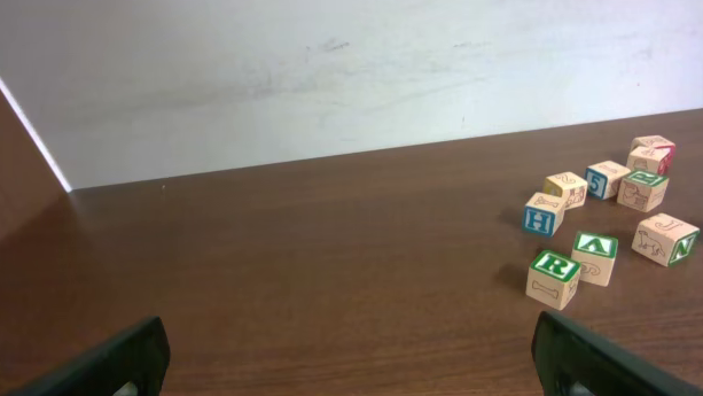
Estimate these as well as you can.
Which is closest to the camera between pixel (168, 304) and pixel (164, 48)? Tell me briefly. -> Between pixel (168, 304) and pixel (164, 48), the one more in the foreground is pixel (168, 304).
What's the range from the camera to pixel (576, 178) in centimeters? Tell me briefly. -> Pixel (576, 178) lies at roughly 40.4 cm from the camera.
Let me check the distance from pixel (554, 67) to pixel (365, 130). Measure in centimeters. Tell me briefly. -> In the real scene, pixel (554, 67) and pixel (365, 130) are separated by 30.3 cm, point to point.
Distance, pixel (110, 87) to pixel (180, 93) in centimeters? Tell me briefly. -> The distance from pixel (110, 87) to pixel (180, 93) is 11.1 cm.
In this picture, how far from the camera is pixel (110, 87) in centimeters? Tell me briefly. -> Pixel (110, 87) has a depth from the camera of 58.7 cm.
